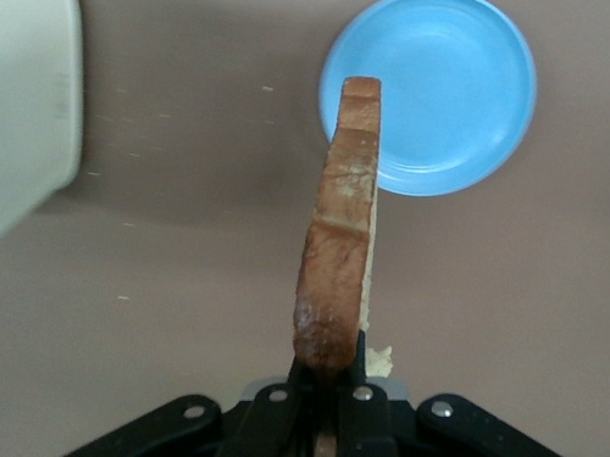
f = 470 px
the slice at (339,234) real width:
0.7 inches
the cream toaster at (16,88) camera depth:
13.0 inches
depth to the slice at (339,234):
5.1 inches
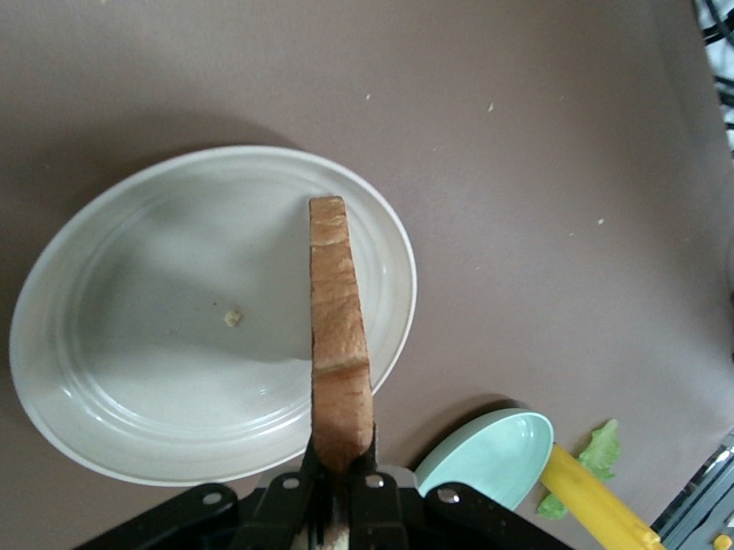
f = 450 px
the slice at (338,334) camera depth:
5.8 inches
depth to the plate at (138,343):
8.6 inches
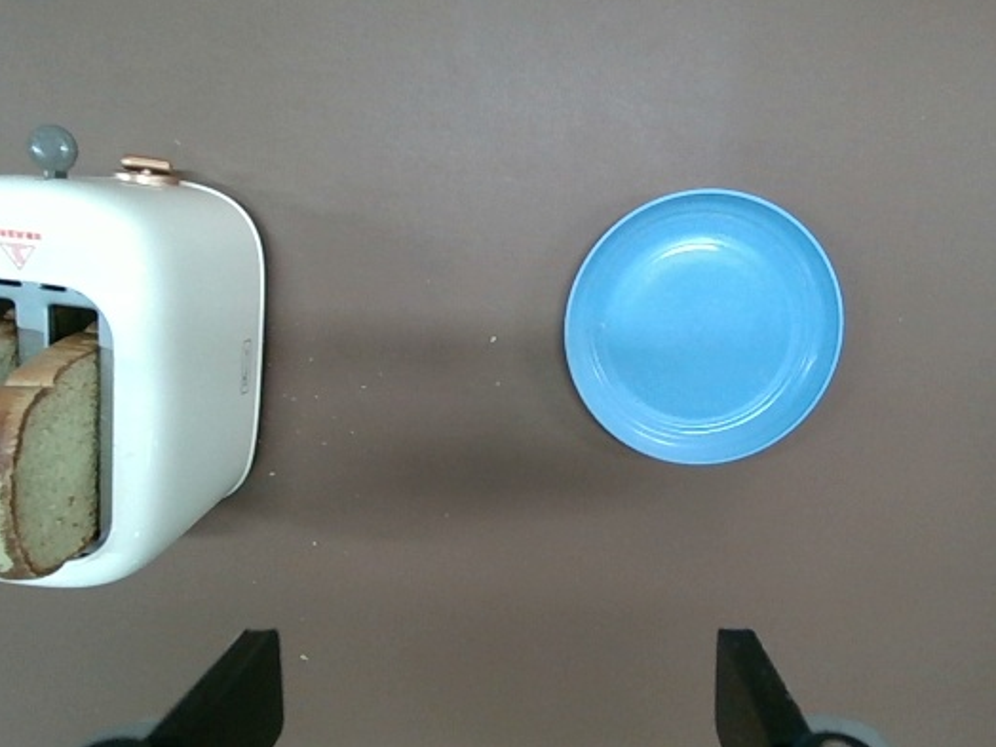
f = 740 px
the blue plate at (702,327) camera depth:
21.3 inches
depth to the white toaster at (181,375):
16.0 inches
